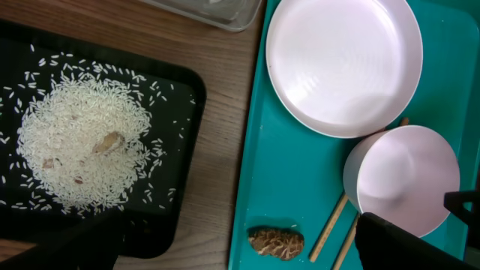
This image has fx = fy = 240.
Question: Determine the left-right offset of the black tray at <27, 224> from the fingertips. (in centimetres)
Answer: Left: 21.5 centimetres

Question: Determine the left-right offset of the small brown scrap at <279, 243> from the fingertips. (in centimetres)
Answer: Right: 4.3 centimetres

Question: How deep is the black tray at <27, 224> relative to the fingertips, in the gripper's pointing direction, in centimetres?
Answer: Roughly 10.8 centimetres

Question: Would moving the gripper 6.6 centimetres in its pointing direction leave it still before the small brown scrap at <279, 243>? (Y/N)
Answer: Y

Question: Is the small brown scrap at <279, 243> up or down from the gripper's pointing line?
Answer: Down

